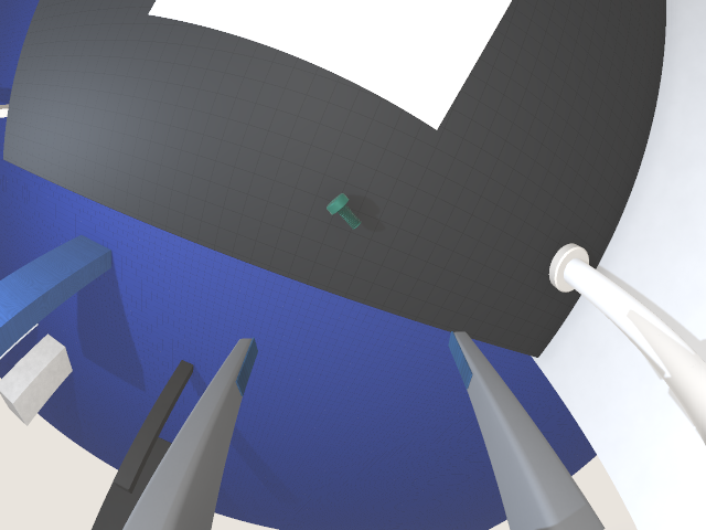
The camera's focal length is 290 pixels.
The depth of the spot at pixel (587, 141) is 13.6 in.
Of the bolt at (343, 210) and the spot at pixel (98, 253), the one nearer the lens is the bolt at (343, 210).
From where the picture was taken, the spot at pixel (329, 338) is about 50.6 in away.
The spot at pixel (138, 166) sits 13.9 in from the camera.
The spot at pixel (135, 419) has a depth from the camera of 64.4 in.
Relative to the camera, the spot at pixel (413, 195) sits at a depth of 15.3 in.
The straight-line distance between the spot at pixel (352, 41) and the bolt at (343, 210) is 9.2 in.
